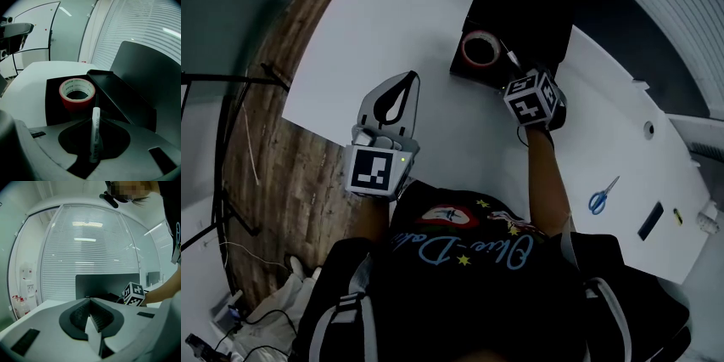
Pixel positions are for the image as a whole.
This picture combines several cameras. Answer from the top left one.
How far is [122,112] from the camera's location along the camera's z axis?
3.49 inches

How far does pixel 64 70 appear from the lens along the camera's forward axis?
30.5cm

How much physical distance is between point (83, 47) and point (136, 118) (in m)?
1.634

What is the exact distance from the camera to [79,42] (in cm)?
103.9

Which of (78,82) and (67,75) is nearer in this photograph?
(78,82)

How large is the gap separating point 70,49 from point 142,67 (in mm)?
1526

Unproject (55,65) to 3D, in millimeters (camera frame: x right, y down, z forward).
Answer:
(-261, -180, 340)

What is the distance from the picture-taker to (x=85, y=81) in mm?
161

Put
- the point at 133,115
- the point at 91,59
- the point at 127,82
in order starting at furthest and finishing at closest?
the point at 91,59 → the point at 127,82 → the point at 133,115

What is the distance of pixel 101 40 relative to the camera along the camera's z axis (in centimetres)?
39.7

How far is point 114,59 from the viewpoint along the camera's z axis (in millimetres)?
268

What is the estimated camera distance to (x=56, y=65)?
13.43 inches

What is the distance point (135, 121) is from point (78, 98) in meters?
0.161

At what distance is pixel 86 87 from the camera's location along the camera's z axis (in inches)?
6.64

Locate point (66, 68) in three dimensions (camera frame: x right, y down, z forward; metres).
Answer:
(-0.166, -0.149, 0.336)

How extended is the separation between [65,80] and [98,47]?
541mm

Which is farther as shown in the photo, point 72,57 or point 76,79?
point 72,57
